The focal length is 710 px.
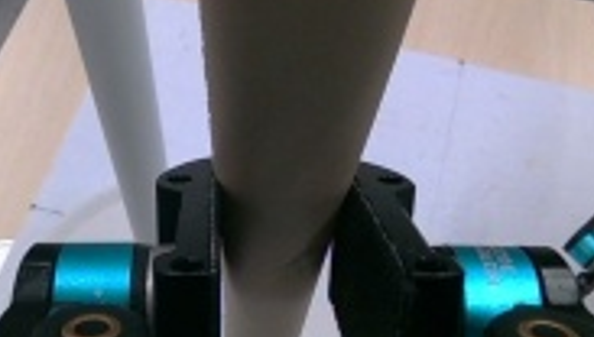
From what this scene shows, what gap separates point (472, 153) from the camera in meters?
0.496

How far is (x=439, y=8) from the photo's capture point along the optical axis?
0.575 metres

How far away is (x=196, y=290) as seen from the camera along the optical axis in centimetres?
7.6

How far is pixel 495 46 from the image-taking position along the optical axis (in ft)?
1.842

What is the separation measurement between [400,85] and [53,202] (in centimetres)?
25.6

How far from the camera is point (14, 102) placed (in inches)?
19.96

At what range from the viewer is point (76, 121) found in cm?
48.5

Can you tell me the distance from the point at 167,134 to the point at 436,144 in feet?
0.607

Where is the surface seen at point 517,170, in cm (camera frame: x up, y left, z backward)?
(-0.1, -14.5, -49.3)

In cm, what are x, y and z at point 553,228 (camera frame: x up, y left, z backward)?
(-3.9, -16.2, -47.4)

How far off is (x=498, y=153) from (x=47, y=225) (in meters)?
0.305

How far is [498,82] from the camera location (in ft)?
1.726

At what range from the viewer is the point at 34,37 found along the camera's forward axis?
53.6cm

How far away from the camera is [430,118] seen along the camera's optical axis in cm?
50.8

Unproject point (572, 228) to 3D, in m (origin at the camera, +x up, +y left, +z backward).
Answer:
(-0.039, -0.175, -0.475)

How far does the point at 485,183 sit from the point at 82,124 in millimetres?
277
